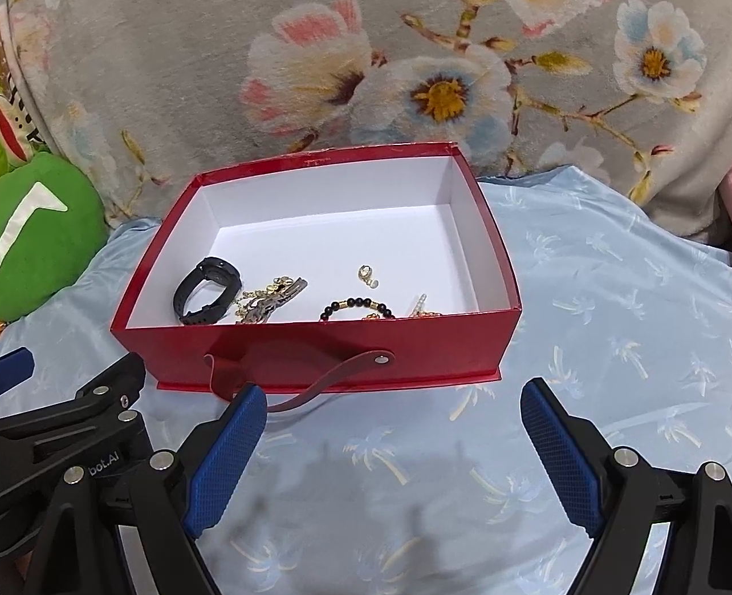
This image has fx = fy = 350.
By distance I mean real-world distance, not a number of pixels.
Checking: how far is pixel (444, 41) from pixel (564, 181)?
~26.4 cm
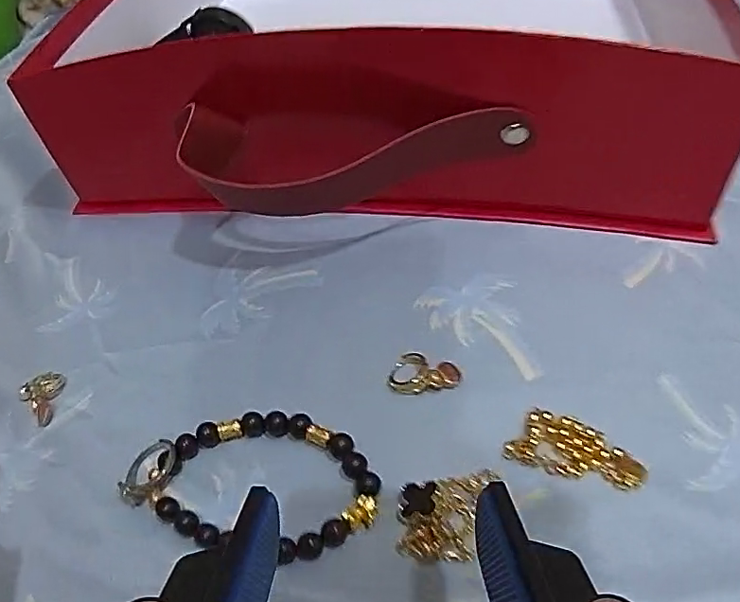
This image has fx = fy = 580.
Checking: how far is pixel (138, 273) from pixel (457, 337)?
~14.5 cm
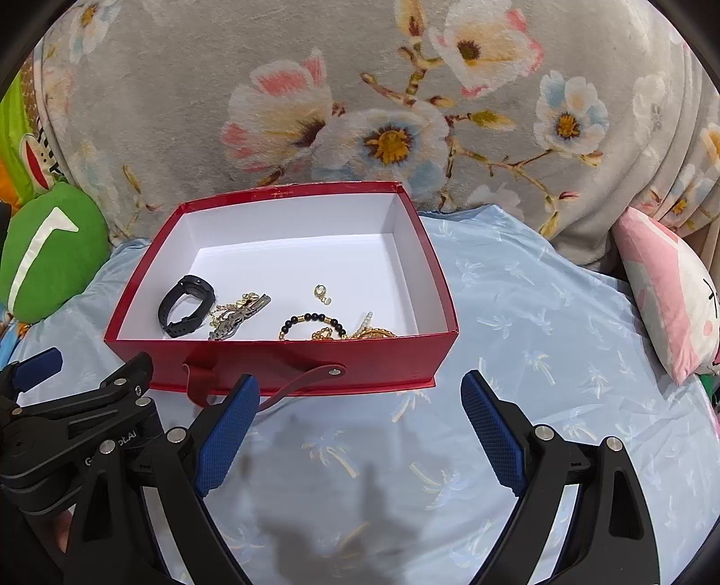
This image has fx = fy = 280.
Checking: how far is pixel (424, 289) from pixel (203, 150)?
~40.0 cm
